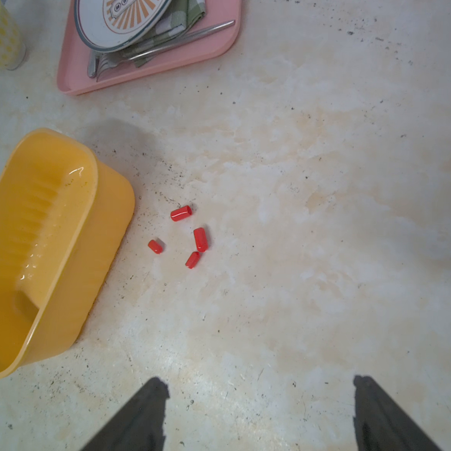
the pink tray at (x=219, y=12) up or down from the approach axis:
up
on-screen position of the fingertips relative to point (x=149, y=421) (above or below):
above
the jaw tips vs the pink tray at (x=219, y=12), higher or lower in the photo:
lower
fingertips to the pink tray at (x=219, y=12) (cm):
38.8
